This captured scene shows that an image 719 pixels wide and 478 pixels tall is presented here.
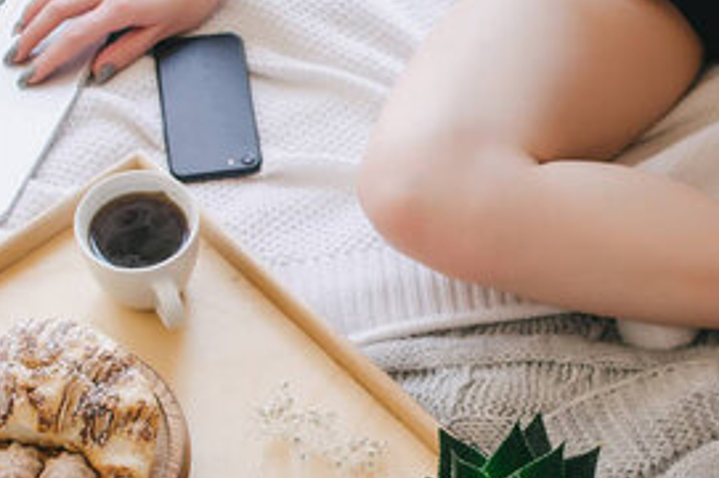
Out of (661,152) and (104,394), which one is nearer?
(104,394)

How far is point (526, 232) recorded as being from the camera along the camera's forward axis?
101 cm

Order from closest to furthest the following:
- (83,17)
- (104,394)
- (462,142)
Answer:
(104,394) → (462,142) → (83,17)

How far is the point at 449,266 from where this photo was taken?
1.04m

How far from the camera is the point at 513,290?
1050 millimetres

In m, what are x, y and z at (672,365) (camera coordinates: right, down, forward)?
(0.23, 0.09, 1.04)

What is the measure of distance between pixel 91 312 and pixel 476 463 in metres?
0.35

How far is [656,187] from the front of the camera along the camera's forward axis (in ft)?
3.39

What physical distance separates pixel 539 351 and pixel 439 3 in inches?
15.3

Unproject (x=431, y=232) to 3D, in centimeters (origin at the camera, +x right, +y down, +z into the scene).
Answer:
(5, 0, 102)

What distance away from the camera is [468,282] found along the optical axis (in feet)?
3.55

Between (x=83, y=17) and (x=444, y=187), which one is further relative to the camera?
(x=83, y=17)

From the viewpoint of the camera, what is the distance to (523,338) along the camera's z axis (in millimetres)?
1062

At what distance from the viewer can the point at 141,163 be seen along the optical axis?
1.08 metres

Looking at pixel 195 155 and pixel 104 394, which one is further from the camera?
pixel 195 155

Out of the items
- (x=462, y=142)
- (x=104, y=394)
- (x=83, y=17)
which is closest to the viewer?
(x=104, y=394)

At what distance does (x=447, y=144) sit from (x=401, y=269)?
0.43 feet

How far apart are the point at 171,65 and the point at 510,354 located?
16.0 inches

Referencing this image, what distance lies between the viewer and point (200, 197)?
3.77 feet

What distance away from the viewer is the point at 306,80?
4.02 ft

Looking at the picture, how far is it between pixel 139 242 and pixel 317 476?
0.21 m

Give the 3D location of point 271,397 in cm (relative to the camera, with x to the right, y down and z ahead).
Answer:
(-6, 11, 97)

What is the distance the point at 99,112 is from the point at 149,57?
0.08 m
